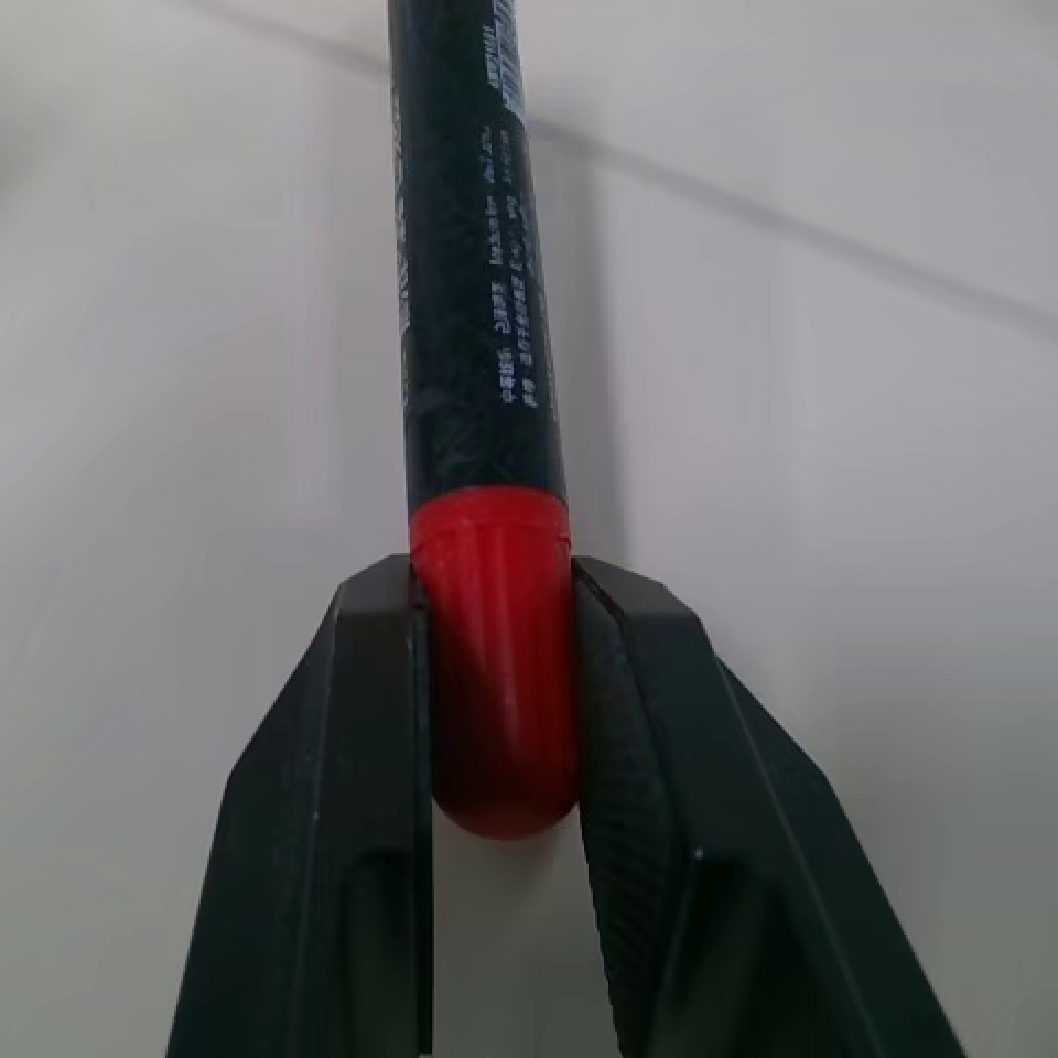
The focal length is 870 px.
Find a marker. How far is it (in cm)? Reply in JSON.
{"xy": [488, 516], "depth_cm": 8.7}
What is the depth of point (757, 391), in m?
0.126
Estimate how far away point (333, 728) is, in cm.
6.6
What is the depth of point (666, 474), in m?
0.116
